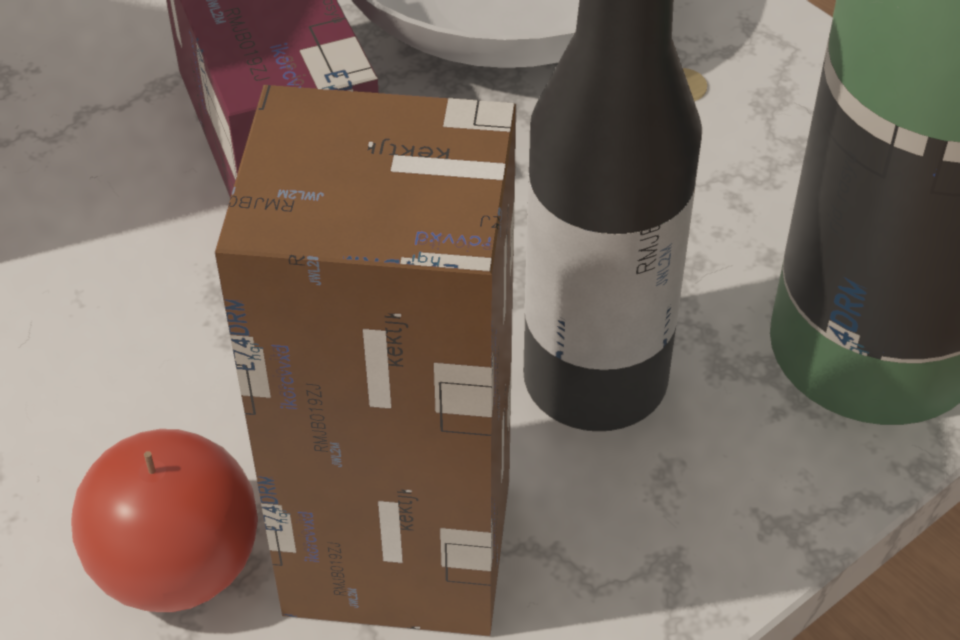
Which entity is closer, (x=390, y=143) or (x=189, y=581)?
(x=390, y=143)

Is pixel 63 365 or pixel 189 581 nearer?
pixel 189 581

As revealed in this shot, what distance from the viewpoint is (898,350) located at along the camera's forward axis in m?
0.623

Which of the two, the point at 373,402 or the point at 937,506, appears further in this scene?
the point at 937,506

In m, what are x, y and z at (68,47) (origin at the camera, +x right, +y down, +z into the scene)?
(-0.203, -0.135, 0.810)

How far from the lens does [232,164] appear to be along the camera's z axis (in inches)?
27.39

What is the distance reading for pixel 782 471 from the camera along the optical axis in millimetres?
644

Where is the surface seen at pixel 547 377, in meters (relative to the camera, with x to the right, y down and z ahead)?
(0.027, 0.023, 0.644)

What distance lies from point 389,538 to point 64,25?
0.390m

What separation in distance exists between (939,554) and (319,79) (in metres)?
1.046

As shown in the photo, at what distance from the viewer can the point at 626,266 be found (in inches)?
22.91

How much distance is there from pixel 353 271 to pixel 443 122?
61 mm

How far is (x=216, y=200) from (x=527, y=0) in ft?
0.649

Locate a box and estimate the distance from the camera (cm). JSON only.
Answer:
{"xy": [376, 349], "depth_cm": 47.6}

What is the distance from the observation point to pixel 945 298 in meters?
0.600

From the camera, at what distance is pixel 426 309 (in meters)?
0.460

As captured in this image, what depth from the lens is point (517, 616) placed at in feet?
1.976

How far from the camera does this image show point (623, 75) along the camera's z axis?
0.532 metres
